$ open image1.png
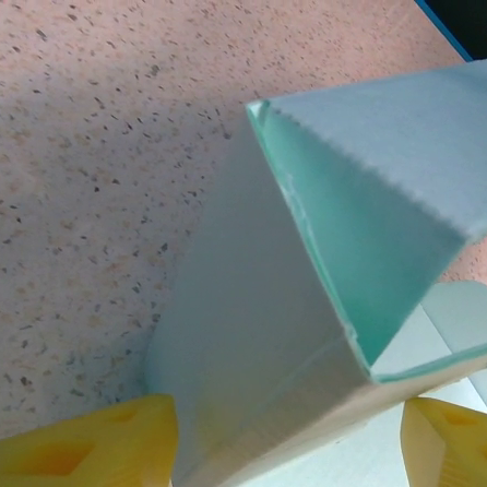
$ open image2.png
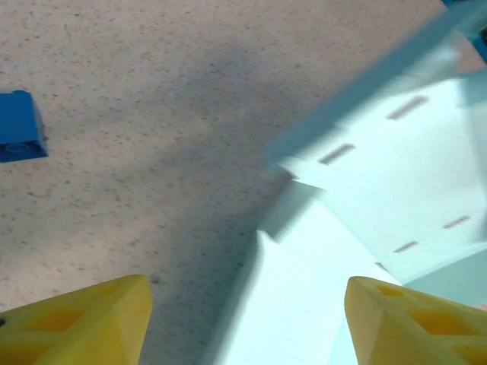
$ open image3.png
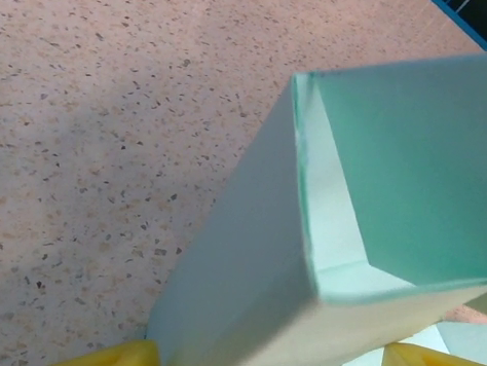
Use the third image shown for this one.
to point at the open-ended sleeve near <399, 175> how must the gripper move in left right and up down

Right by 2.3 cm / up by 4.6 cm.

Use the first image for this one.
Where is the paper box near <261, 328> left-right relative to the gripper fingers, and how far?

Left by 0.5 cm.

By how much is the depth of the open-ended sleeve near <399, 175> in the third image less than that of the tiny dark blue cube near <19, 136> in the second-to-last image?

12.9 cm.

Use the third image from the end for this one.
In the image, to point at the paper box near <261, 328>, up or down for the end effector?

Up.

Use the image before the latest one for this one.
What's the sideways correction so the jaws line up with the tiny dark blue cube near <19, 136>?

Left by 15.7 cm.

